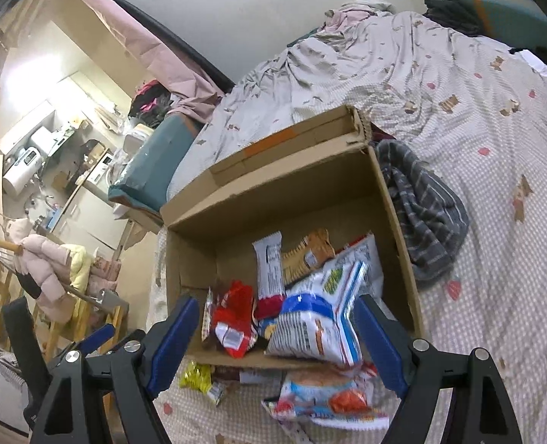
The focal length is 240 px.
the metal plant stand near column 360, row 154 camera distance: not in view
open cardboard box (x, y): column 285, row 196
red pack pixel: column 234, row 322
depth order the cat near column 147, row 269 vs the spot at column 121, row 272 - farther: not in the image
